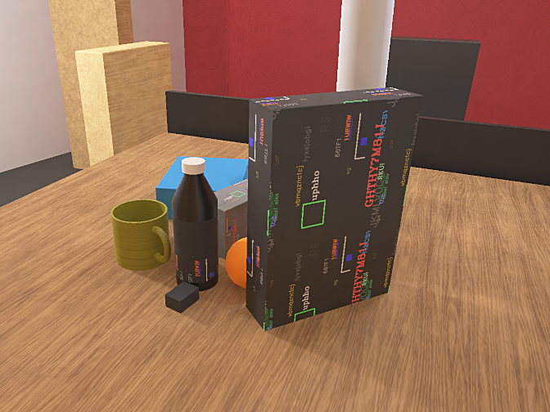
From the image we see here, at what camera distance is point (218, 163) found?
0.94 metres

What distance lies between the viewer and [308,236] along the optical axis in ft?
1.77

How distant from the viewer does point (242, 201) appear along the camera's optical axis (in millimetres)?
713

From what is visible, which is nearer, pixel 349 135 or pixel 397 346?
pixel 349 135

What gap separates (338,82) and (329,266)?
256 millimetres

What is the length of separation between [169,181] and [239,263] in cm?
29.8

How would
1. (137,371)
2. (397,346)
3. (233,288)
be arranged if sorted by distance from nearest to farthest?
(137,371) → (397,346) → (233,288)

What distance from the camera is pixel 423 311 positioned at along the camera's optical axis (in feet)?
2.03

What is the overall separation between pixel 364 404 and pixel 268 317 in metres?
0.15

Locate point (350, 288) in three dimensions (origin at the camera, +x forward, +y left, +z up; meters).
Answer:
(0.612, -0.099, -0.109)

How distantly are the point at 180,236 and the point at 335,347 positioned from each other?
24.0 centimetres

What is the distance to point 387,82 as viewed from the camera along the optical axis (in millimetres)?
2089

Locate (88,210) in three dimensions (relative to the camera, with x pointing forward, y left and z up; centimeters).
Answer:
(85.2, 35.4, -0.9)

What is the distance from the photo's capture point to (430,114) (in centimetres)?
208.0

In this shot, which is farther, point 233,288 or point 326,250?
point 233,288

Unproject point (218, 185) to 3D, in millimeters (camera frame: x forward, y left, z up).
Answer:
(827, 103, 36)

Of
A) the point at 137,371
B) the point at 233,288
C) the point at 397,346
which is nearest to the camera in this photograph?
the point at 137,371

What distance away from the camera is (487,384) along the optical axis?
50.9 cm

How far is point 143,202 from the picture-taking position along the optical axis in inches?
28.18

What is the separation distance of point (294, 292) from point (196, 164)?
200mm

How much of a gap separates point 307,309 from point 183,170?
237 millimetres

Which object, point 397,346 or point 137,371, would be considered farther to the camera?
point 397,346

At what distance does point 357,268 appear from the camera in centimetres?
60.3
